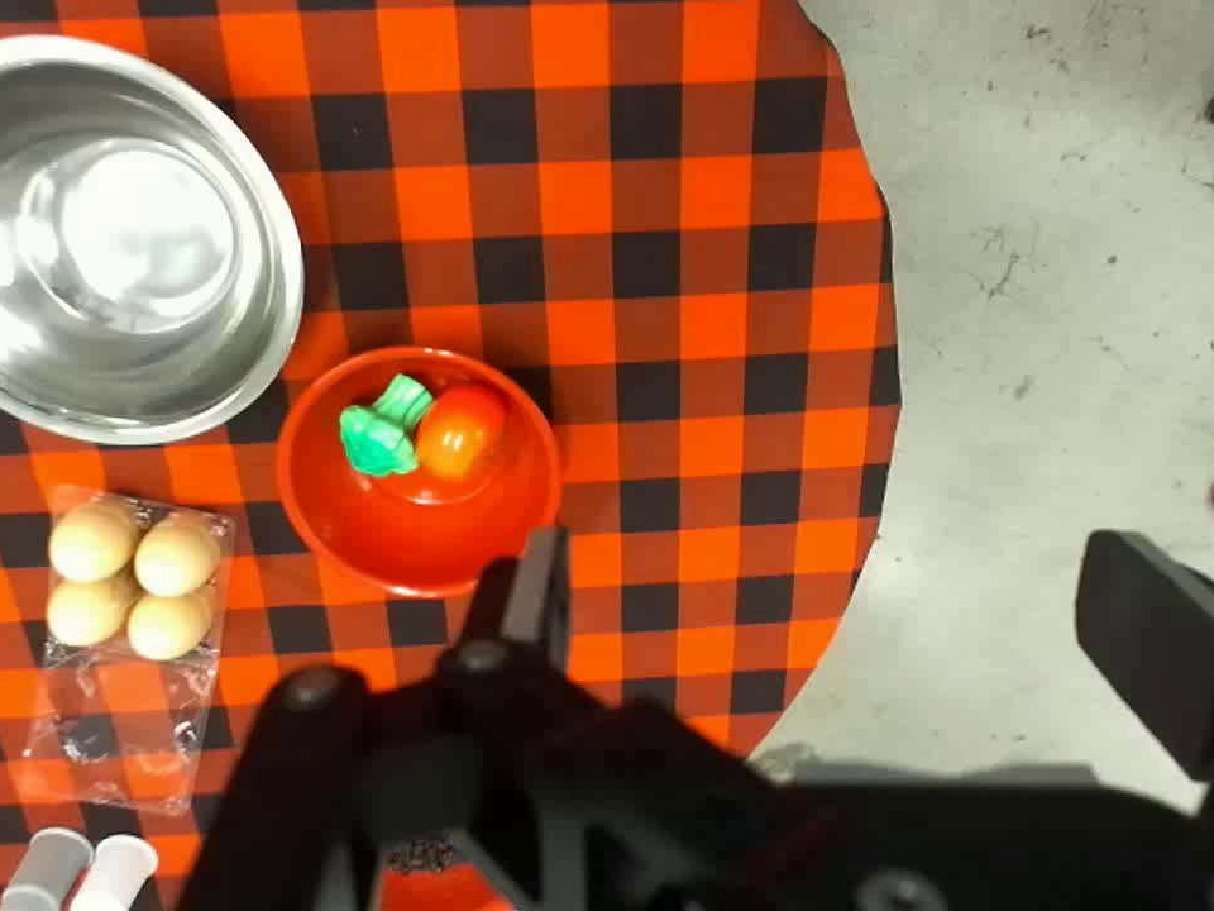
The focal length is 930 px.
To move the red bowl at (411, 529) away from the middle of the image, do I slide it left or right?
Left
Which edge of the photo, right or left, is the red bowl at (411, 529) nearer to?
Left
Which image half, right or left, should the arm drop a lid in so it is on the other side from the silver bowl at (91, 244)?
Right
